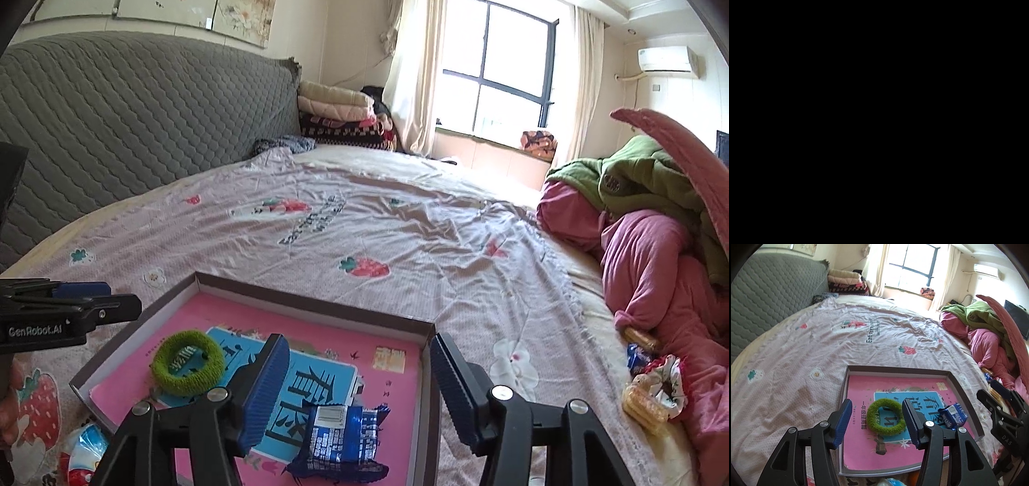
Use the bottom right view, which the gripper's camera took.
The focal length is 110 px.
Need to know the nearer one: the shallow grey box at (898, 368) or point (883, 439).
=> Point (883, 439).
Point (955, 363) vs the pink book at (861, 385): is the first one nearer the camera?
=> No.
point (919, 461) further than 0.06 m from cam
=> Yes.
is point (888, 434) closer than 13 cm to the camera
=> No.
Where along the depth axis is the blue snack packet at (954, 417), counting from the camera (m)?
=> About 0.191 m.
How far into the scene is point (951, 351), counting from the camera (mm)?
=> About 496 mm.
